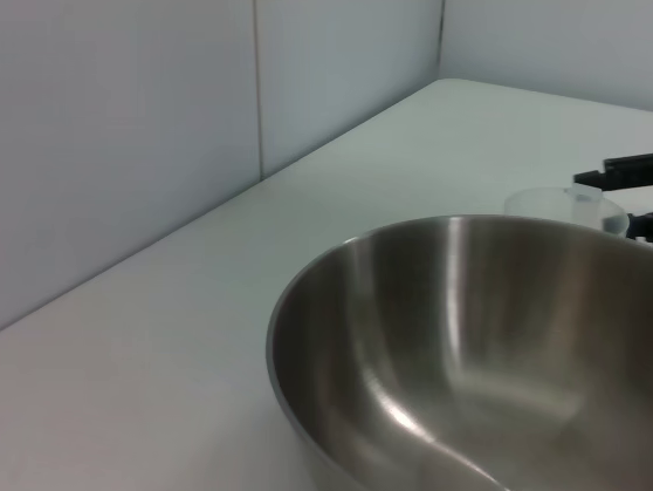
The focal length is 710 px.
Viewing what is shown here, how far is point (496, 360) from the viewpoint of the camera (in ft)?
1.327

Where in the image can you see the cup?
[566,206]

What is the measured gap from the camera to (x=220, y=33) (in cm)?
54.3

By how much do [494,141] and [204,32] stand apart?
33.0 cm

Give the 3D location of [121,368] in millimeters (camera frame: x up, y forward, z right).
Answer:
(-72, 422, -121)

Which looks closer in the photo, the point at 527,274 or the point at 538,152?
the point at 527,274

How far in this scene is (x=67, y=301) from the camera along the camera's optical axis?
0.481m

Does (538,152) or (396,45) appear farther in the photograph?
(396,45)

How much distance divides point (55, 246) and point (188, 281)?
0.295ft

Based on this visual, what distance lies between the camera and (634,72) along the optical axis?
0.815m

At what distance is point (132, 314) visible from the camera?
46.8cm

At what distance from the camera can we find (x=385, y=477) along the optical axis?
347mm

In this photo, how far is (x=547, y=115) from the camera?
2.584ft

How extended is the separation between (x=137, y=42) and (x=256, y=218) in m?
0.169

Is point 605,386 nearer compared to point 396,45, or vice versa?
point 605,386

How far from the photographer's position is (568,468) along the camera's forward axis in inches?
13.82

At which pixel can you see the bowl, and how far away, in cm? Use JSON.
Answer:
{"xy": [513, 353], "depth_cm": 40.4}

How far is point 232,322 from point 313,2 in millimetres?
327

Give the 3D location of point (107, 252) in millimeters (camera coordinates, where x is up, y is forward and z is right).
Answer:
(-5, 512, -157)
